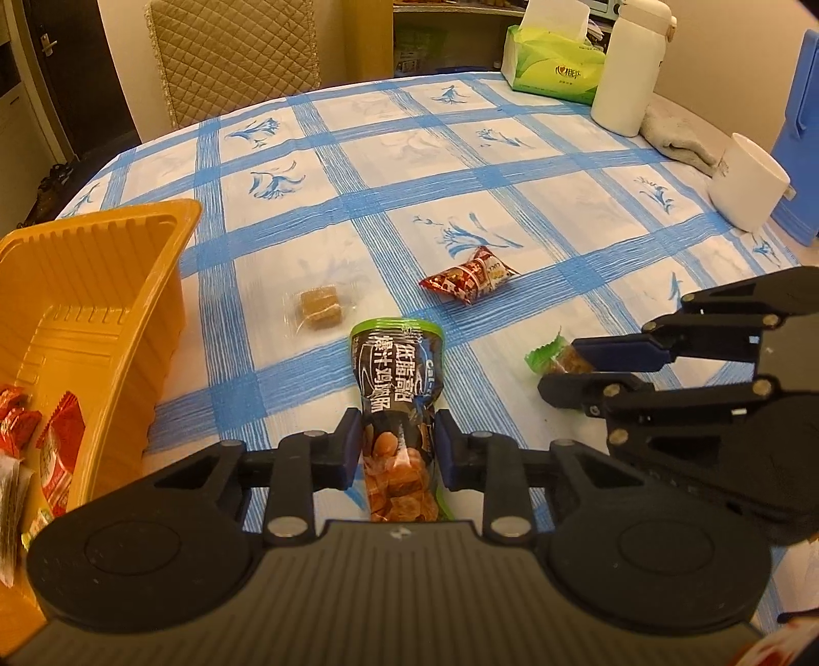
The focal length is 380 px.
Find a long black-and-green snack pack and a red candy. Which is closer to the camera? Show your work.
Long black-and-green snack pack: at (397, 379), depth ≈ 15.3 cm
Red candy: at (469, 274), depth ≈ 20.2 cm
Depths: 15.3 < 20.2
Closer: long black-and-green snack pack
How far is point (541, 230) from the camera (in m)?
0.250
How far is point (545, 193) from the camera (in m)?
0.277
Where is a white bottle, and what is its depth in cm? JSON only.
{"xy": [627, 67], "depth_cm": 29.7}
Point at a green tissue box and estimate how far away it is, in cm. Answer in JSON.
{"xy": [553, 64], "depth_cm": 36.8}
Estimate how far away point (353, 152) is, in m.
0.305
